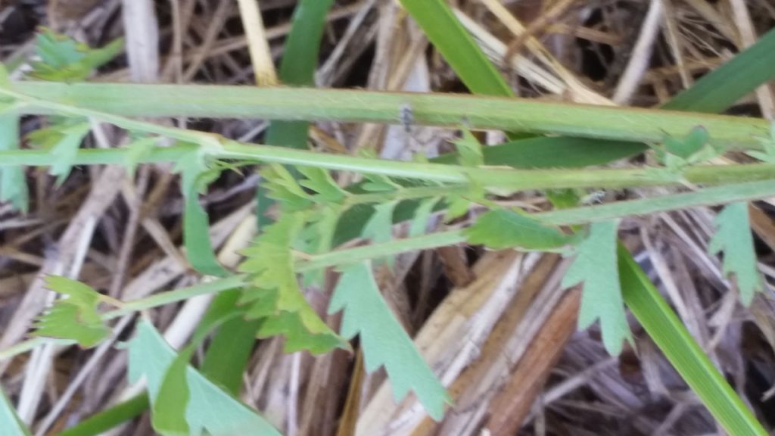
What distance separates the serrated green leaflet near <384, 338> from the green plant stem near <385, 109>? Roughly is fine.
3cm
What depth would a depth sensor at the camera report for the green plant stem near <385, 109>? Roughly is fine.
16cm
